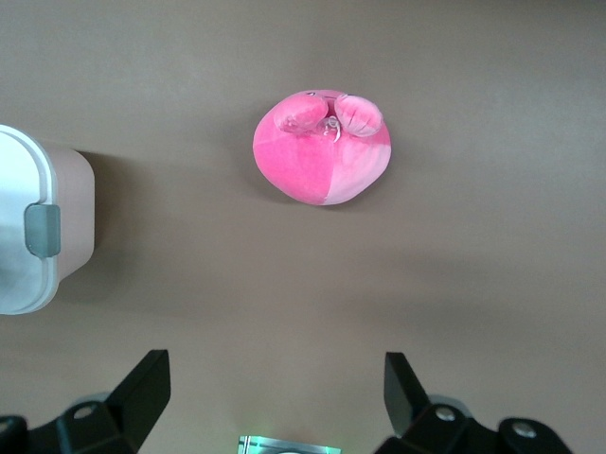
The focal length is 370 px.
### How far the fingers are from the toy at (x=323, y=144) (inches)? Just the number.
12.0

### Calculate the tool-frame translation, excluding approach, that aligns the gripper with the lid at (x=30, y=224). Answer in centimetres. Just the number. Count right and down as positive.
-31.9, -3.2

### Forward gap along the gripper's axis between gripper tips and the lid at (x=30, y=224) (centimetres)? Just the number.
28.4

